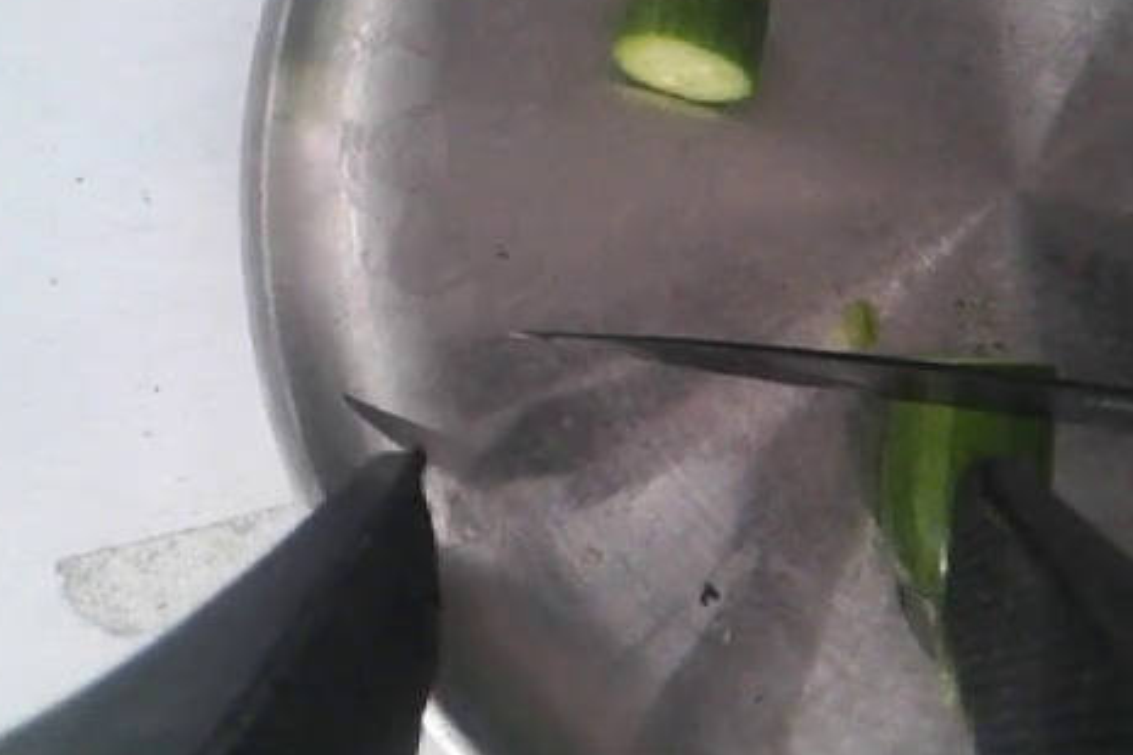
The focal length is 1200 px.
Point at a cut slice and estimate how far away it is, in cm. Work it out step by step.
Pixel: (690, 32)
Endpoints: (620, 19), (763, 47)
Apparent span = sqrt((763 - 620)**2 + (47 - 19)**2) = 146 px
True span ~ 2.1 cm
Depth = focal length * true span / apparent span = 1200 * 2.1 / 146 = 17.3 cm
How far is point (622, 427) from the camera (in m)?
0.19
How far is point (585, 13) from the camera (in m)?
0.19
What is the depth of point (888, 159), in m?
0.20
